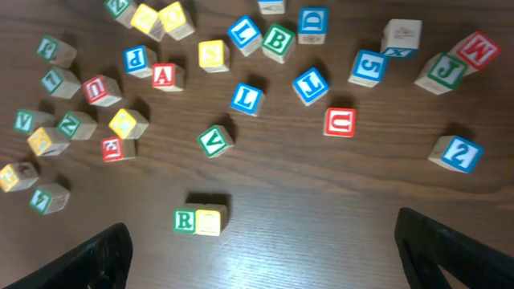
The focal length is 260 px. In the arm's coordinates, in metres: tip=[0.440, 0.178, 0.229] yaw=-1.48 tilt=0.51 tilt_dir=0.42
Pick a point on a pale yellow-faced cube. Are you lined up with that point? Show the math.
Pale yellow-faced cube: pixel (129, 124)
Where the gripper would land: (288, 181)
Error right in the picture ≈ -0.200 m
Error up in the picture ≈ 0.072 m
Picture right, in the arm's axes = (cos(yaw), sin(yaw)) = (cos(-1.48), sin(-1.48)) = (0.091, -0.996)
Picture up, in the arm's axes = (-sin(yaw), cos(yaw)) = (0.996, 0.091)
Move = error right × picture right + error up × picture up = -0.200 × (0.091, -0.996) + 0.072 × (0.996, 0.091) = (0.054, 0.206) m
New position = tip + move = (0.440, 0.178) + (0.054, 0.206) = (0.494, 0.384) m
Length of the move = √(0.054² + 0.206²) = 0.213 m
Lined up (within 0.02 m)? 0.213 ≥ 0.02, so no
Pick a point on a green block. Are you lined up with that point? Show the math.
Green block: pixel (279, 38)
Where the gripper would land: (288, 181)
Error right in the picture ≈ -0.008 m
Error up in the picture ≈ 0.165 m
Picture right, in the arm's axes = (cos(yaw), sin(yaw)) = (cos(-1.48), sin(-1.48)) = (0.091, -0.996)
Picture up, in the arm's axes = (-sin(yaw), cos(yaw)) = (0.996, 0.091)
Move = error right × picture right + error up × picture up = -0.008 × (0.091, -0.996) + 0.165 × (0.996, 0.091) = (0.164, 0.023) m
New position = tip + move = (0.440, 0.178) + (0.164, 0.023) = (0.604, 0.201) m
Length of the move = √(0.164² + 0.023²) = 0.166 m
Lined up (within 0.02 m)? 0.166 ≥ 0.02, so no
